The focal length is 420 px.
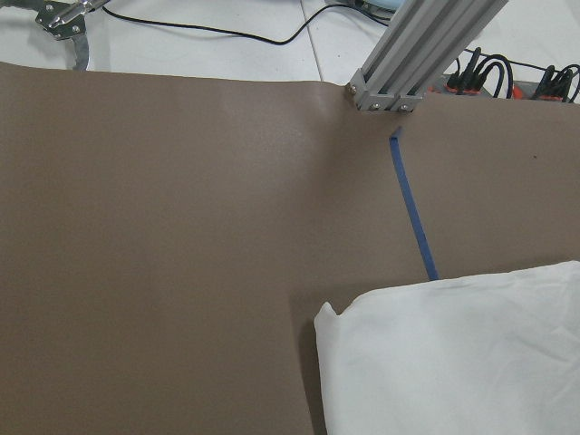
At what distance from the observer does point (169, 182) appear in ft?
1.040

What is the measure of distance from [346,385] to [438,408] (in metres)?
0.076

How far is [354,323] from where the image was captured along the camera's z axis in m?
0.308

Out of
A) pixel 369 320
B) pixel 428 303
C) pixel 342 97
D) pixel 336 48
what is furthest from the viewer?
pixel 336 48

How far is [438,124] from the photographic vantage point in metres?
0.436

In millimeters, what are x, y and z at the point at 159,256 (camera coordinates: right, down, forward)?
(-91, 26, 293)

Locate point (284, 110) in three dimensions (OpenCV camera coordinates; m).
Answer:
(-0.006, -0.099, 0.379)

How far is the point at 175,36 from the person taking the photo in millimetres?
508

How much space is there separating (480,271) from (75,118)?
0.360 meters

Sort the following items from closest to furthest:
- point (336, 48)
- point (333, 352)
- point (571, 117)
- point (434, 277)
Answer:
point (333, 352) < point (434, 277) < point (571, 117) < point (336, 48)

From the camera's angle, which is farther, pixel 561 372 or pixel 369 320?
pixel 561 372

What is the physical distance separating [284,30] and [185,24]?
0.132 metres

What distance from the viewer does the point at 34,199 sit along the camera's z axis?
28.1cm

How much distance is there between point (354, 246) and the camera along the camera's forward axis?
347 millimetres

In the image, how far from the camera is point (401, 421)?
29.5 cm

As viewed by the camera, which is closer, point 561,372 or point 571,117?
point 561,372

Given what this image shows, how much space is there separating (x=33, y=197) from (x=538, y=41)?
84.5 cm

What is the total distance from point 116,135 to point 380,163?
0.227 m

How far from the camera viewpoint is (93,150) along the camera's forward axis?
308 mm

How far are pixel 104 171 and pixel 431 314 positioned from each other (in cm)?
27.3

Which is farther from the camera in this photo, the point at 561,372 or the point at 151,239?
the point at 561,372

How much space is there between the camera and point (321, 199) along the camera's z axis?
13.94 inches

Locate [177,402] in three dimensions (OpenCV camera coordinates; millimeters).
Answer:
(-70, 113, 260)
